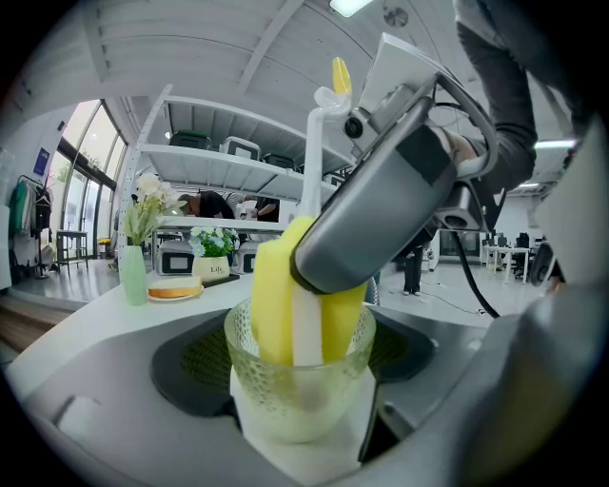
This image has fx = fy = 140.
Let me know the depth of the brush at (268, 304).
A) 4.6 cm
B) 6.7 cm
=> B) 6.7 cm
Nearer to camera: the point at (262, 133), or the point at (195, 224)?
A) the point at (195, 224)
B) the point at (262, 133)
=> A) the point at (195, 224)
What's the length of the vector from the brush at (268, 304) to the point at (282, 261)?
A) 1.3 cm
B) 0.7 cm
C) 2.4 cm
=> C) 2.4 cm
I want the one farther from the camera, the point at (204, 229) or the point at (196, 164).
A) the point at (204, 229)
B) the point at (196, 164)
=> B) the point at (196, 164)
